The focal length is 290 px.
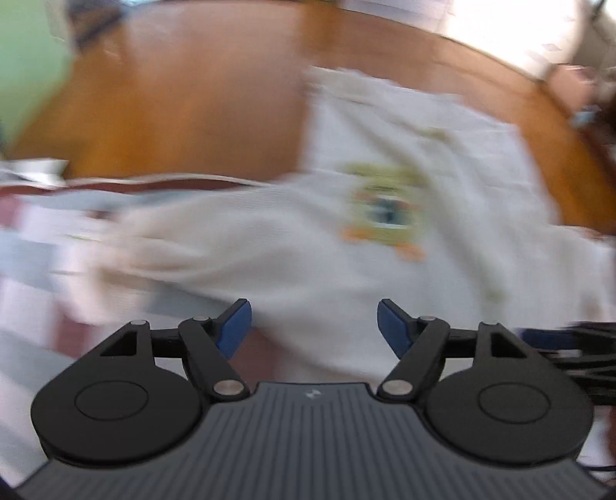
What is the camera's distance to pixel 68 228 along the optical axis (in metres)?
0.266

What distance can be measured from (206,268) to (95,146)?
311 mm

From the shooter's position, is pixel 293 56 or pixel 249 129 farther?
pixel 293 56

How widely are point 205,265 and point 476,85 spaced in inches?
32.71

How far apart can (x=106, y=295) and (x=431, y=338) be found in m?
0.294

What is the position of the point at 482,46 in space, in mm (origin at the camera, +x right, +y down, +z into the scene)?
(754, -886, 853)

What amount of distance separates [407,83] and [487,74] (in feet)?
1.646

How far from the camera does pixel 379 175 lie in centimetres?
36.5

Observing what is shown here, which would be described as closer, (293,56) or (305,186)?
(305,186)

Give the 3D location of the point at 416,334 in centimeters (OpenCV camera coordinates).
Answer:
(4.0, 3.3, 10.1)

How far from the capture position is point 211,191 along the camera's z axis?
322 mm

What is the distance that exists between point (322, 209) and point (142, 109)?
1.191 feet

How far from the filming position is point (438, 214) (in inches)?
13.57

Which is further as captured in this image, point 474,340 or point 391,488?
point 474,340

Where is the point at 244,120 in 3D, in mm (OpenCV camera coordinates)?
(-99, -191, 393)

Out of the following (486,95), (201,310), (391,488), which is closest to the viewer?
(391,488)

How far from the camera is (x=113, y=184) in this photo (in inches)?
12.23

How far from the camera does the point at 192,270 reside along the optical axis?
260mm

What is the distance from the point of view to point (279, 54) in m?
0.516

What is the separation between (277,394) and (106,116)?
1.792 ft

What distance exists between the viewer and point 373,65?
549mm

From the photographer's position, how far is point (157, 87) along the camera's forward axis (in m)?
0.421

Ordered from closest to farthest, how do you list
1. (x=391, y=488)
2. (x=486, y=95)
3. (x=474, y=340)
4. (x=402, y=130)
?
1. (x=391, y=488)
2. (x=474, y=340)
3. (x=402, y=130)
4. (x=486, y=95)
